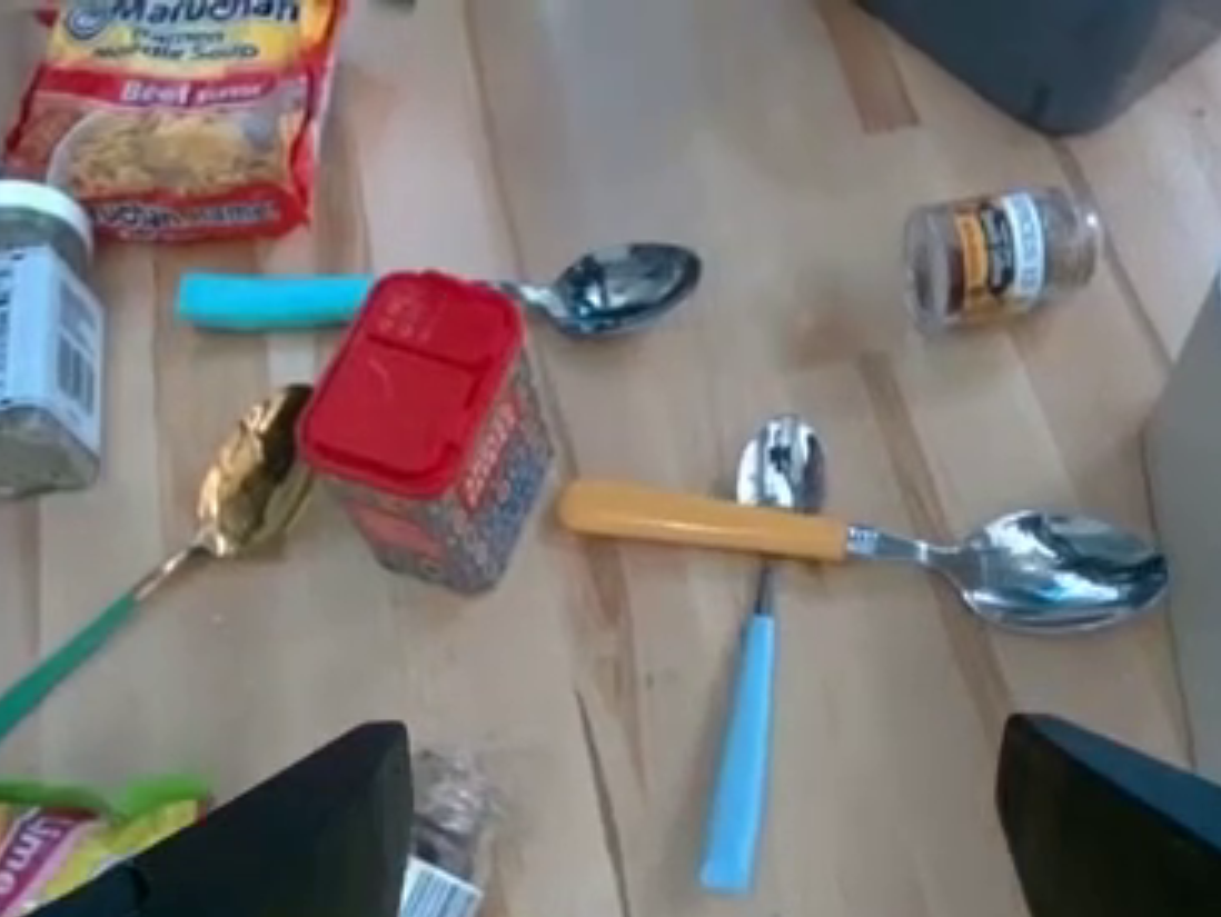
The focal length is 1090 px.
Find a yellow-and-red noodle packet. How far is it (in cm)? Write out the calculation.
Position in the image: (181, 115)
Edges: (15, 121), (321, 121)
Apparent span = 321 − 15 = 306 px
Real span ≈ 12.1 cm
Depth = focal length × real span ÷ apparent span = 1090 × 12.1 ÷ 306 = 43.1 cm
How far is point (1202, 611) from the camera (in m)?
0.32
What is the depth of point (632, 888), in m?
0.32
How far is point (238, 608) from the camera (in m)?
0.37
